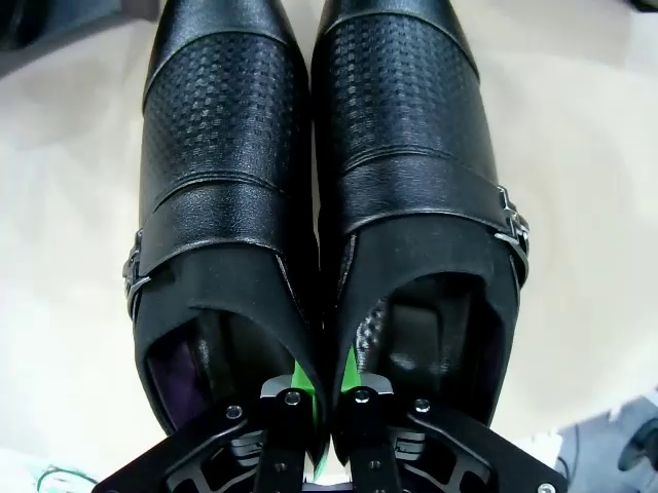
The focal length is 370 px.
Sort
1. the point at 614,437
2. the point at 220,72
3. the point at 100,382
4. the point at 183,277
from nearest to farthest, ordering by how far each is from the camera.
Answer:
the point at 183,277, the point at 220,72, the point at 100,382, the point at 614,437

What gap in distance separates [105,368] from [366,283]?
0.258 meters

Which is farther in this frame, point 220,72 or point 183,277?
point 220,72

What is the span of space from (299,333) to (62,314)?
252 mm

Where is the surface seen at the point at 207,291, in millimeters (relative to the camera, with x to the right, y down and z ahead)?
(-34, 11, 102)

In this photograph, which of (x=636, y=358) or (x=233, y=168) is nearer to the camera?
(x=233, y=168)

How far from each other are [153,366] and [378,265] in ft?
0.269

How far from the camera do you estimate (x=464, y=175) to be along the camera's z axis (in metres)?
0.115

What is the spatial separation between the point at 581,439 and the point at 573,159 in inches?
68.16

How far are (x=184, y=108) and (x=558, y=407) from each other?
1.210 ft

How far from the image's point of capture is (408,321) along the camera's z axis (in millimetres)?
129

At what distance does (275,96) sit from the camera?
13.0 cm

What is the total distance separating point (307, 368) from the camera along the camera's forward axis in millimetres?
107

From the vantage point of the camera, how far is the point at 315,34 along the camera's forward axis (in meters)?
0.217

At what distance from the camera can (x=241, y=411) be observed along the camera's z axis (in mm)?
99

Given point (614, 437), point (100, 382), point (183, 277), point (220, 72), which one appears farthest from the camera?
point (614, 437)

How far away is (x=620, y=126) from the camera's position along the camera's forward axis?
0.237 metres

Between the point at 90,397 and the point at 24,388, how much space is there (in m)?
0.090

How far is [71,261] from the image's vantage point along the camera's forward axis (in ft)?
0.785

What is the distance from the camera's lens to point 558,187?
0.803 feet

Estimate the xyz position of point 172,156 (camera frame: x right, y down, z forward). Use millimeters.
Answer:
(-55, -34, 120)

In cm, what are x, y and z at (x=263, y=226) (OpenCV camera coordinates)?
(-2.0, -0.8, 11.2)

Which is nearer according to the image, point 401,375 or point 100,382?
point 401,375
